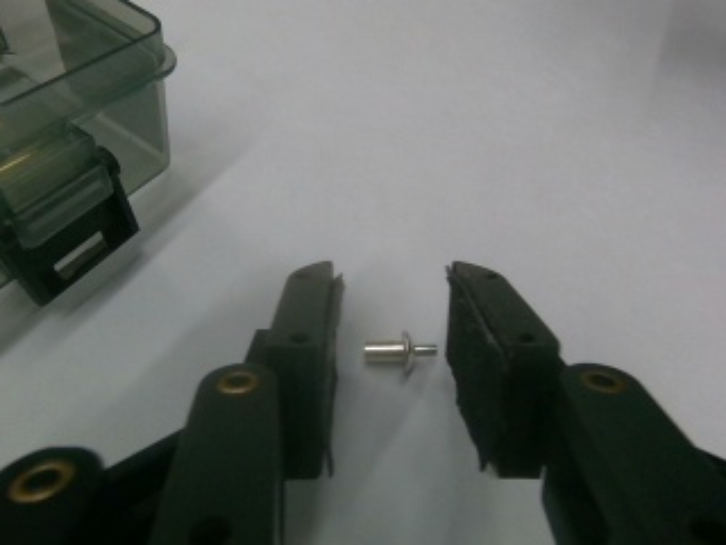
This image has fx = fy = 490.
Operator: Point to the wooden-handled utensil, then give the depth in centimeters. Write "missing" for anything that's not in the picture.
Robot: missing
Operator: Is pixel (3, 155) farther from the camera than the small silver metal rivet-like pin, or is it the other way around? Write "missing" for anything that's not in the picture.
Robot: The small silver metal rivet-like pin.
